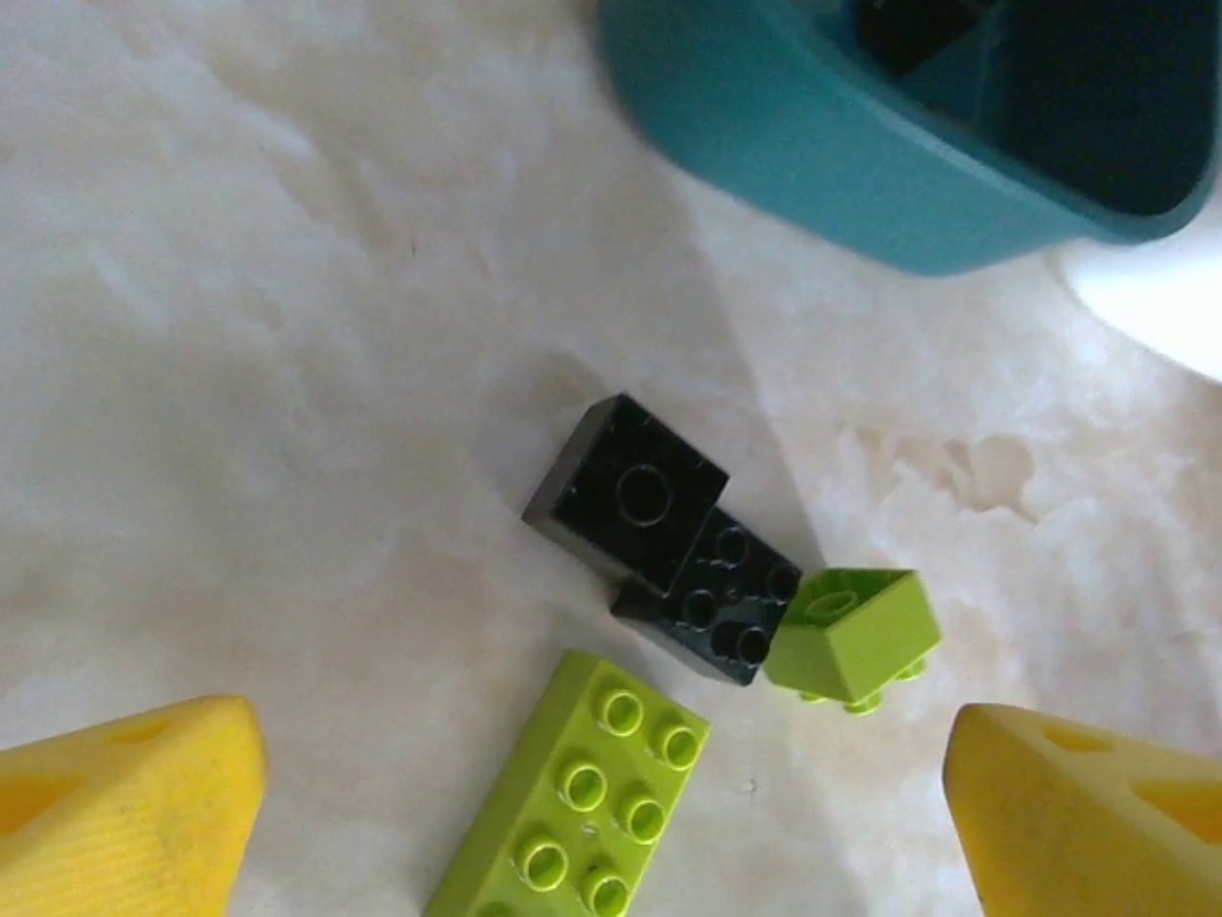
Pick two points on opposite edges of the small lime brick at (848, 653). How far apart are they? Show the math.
Physical size ≈ 3.6 cm
Endpoints: (824, 699), (893, 569)
Size in pixels = √((893 − 824)² + (699 − 569)²) = 147 px
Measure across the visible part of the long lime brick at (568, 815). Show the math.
Physical size ≈ 3.6 cm
Endpoints: (498, 777), (649, 860)
Size in pixels = √((649 − 498)² + (860 − 777)²) = 172 px
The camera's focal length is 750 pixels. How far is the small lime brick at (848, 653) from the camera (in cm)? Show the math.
Depth = focal length × physical size ÷ size in pixels = 750 × 3.6 ÷ 147 = 18.4 cm
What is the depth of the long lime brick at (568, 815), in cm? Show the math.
Depth = focal length × physical size ÷ size in pixels = 750 × 3.6 ÷ 172 = 15.7 cm
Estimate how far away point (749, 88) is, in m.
0.152
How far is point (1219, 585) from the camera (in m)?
0.283
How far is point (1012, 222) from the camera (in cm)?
17.2
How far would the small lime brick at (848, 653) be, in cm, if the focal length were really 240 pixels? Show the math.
Depth = focal length × physical size ÷ size in pixels = 240 × 3.6 ÷ 147 = 5.9 cm
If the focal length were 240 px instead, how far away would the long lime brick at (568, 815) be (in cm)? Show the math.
Depth = focal length × physical size ÷ size in pixels = 240 × 3.6 ÷ 172 = 5.0 cm
